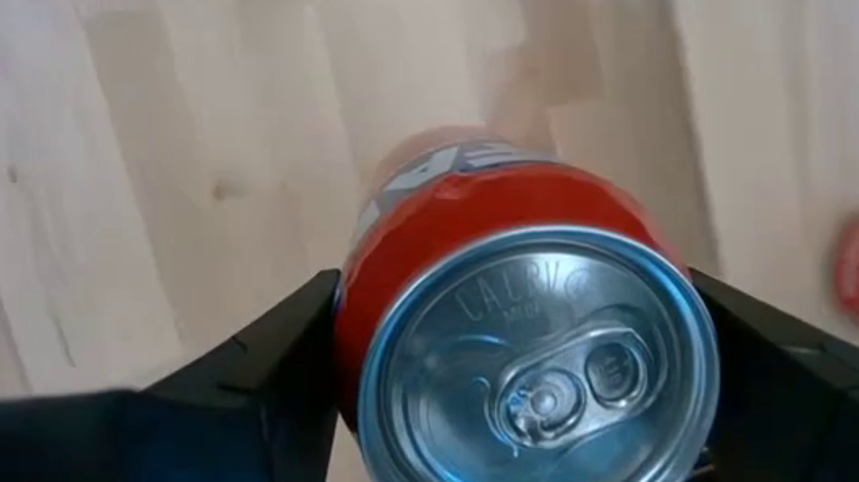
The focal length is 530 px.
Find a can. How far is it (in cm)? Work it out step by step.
Pixel: (526, 350)
Endpoints: (338, 318), (709, 318)
Size in the image = 709 - 338 = 371 px
Physical size ≈ 6.0 cm
Depth = focal length · physical size / size in the image = 530 · 6.0 / 371 = 8.6 cm
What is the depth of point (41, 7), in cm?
32.0
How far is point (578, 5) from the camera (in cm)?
37.6
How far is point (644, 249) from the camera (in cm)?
8.1
